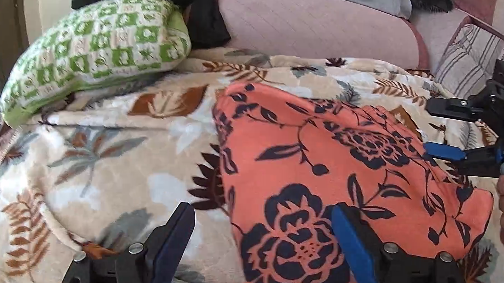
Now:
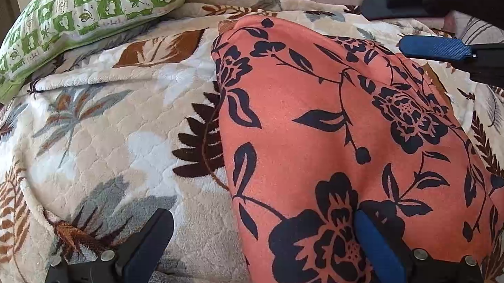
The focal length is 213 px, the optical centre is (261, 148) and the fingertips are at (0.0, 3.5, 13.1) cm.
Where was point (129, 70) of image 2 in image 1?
[143, 119]
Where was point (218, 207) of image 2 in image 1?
[228, 231]
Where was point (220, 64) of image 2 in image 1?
[217, 127]
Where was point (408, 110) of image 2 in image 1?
[371, 139]
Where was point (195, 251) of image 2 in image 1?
[211, 265]
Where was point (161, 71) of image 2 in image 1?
[173, 123]
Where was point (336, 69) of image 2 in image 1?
[301, 118]
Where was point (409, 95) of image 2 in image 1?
[373, 132]
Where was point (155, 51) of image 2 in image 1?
[164, 104]
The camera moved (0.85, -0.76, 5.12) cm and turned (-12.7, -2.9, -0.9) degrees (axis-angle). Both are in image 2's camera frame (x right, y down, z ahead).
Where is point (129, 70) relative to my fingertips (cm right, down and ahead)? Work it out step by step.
Match in image 1: (143, 119)
Lens distortion: too large to triangulate
Estimated depth ≈ 21.5 cm
Right of the camera ≈ -16.5 cm
Down from the camera ≈ -9.9 cm
From the fingertips = (right, down, depth) − fingertips = (-16.5, -9.9, 21.5) − (0.0, 3.5, 13.1) = (-16.5, -13.4, 8.4) cm
If I closed now, would that point be between the fingertips? no
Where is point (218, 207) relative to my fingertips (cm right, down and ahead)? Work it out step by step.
Match in image 1: (228, 231)
Lens distortion: too large to triangulate
Estimated depth ≈ 14.2 cm
Right of the camera ≈ -3.0 cm
Down from the camera ≈ 4.1 cm
From the fingertips = (right, down, depth) − fingertips = (-3.0, 4.1, 14.2) − (0.0, 3.5, 13.1) = (-3.0, 0.6, 1.1) cm
If I closed now, would that point be between the fingertips? maybe
